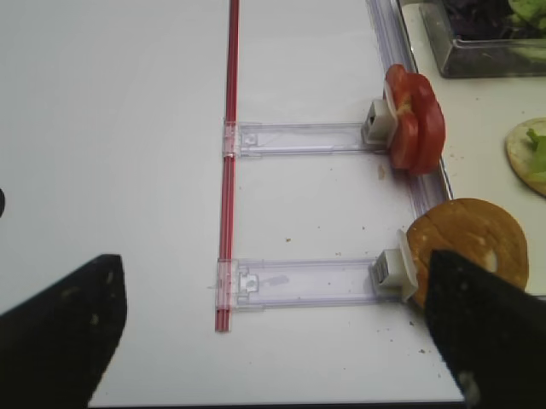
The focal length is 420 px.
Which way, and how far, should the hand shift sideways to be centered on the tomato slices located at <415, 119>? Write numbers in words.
right one hundred fifteen millimetres
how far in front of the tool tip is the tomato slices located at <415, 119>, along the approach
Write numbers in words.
two hundred twenty-seven millimetres
